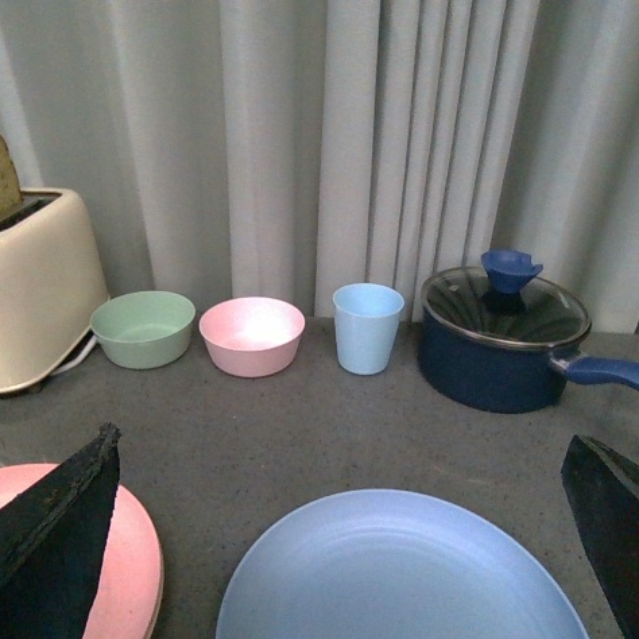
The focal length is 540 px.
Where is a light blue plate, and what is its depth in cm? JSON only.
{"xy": [366, 566], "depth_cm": 38.1}
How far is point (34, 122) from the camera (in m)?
0.60
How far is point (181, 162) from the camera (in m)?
0.63
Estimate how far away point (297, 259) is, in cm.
69.0
